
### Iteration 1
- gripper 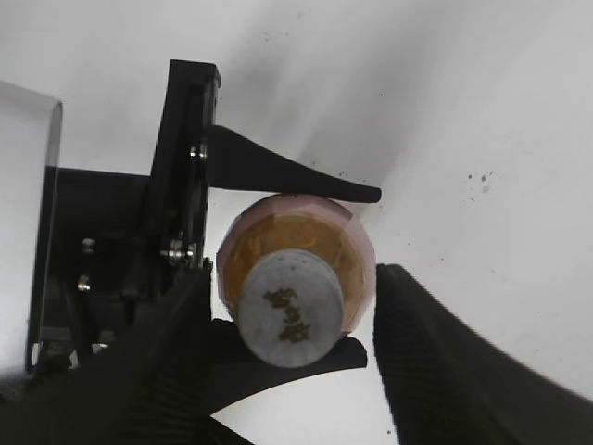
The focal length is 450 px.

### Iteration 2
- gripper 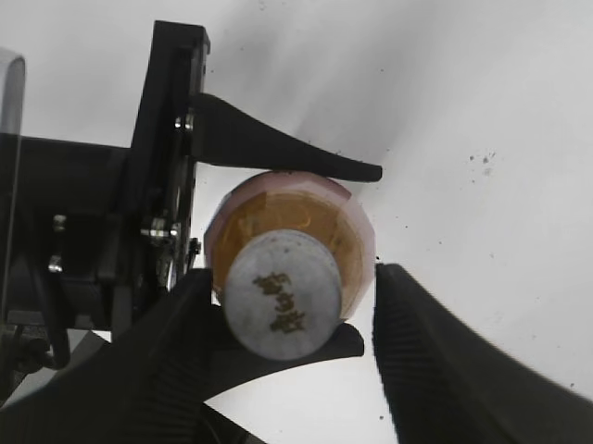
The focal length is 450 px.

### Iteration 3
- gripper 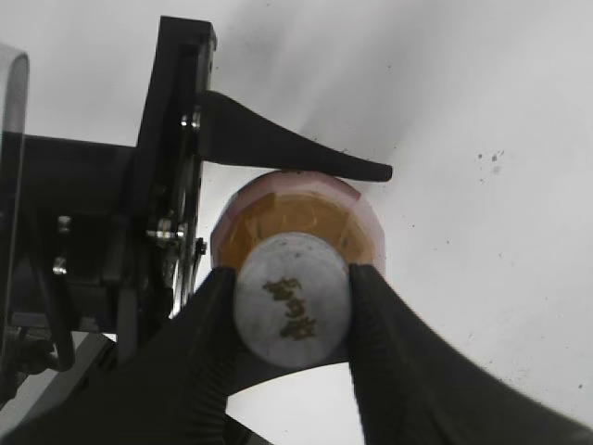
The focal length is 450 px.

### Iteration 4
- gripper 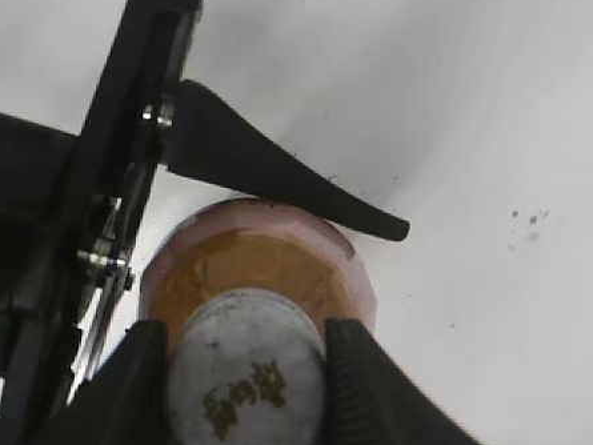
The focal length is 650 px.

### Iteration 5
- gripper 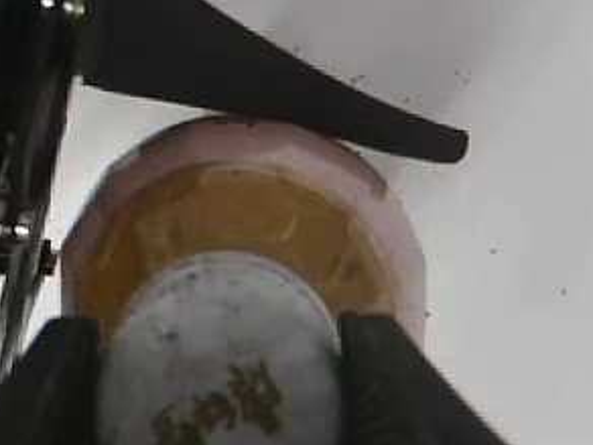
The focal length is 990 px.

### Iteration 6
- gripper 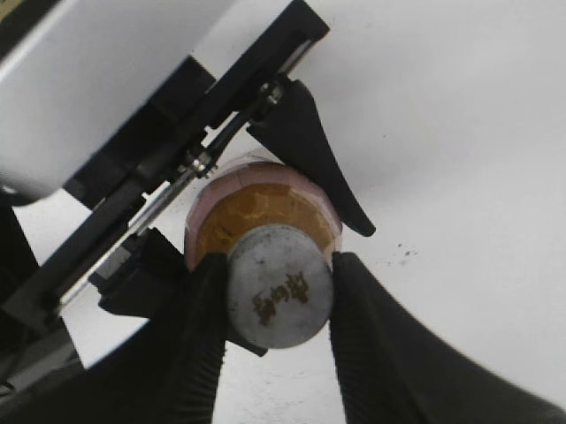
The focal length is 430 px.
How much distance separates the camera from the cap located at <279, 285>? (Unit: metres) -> 0.107
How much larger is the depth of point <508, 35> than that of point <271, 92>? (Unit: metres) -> 0.168
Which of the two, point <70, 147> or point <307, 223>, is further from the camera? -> point <307, 223>
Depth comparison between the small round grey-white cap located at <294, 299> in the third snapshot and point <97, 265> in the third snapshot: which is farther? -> point <97, 265> in the third snapshot
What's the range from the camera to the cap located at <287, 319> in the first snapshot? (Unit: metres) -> 0.119
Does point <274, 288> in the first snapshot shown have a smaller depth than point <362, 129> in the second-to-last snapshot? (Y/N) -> Y
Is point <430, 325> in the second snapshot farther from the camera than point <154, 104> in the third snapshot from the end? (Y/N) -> N
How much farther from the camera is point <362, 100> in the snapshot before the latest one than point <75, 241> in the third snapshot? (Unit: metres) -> 0.043
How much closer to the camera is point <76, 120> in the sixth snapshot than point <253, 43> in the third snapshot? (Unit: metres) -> 0.225
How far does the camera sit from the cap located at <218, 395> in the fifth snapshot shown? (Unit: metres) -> 0.109
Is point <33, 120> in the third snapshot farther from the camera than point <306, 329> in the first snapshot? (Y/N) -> Y
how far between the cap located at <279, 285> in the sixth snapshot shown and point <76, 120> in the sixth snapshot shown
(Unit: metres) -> 0.058
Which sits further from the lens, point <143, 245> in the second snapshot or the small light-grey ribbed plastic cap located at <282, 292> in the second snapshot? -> point <143, 245> in the second snapshot
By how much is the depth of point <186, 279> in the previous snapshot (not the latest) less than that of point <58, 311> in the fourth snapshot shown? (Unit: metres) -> 0.034
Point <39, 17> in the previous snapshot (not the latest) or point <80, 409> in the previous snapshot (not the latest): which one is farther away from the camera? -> point <39, 17> in the previous snapshot (not the latest)
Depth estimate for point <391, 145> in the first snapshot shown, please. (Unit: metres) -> 0.326
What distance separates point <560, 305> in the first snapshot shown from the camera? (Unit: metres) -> 0.329
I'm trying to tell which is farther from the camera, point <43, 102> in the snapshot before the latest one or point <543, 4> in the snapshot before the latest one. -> point <543, 4> in the snapshot before the latest one
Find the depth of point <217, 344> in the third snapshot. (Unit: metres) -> 0.091
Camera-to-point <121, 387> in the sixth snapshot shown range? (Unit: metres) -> 0.063
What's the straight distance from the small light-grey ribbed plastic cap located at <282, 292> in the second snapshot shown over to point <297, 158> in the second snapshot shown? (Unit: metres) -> 0.068
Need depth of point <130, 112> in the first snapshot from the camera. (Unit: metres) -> 0.334
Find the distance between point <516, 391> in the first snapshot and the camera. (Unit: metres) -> 0.067
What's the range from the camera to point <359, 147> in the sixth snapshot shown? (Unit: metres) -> 0.329
